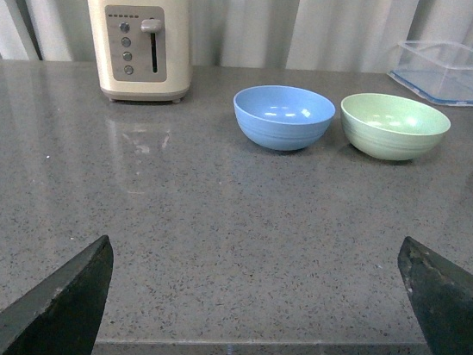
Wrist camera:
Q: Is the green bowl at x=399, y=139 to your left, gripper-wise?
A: No.
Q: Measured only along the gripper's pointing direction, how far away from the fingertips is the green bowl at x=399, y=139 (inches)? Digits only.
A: 11.3
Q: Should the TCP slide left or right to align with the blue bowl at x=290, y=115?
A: right
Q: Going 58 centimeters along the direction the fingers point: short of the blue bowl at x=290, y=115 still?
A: No.
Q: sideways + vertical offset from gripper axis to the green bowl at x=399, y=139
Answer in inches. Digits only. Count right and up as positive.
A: (7.8, -3.6)
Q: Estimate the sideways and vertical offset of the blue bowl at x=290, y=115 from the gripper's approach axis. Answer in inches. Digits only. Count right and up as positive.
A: (3.7, -4.1)
